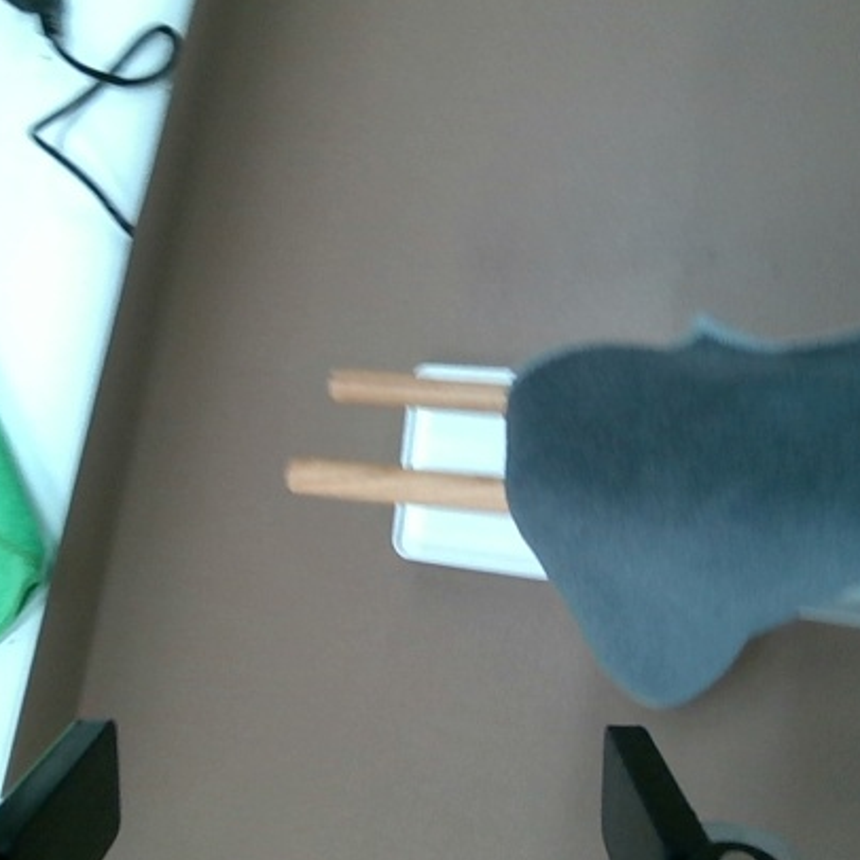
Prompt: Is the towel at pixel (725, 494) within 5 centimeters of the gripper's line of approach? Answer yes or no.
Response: No.

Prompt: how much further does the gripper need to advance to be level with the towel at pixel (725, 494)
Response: Looks like 4.1 inches.

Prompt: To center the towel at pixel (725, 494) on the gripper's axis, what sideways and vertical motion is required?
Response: Move 4.4 inches to the right and 1.2 inches up.

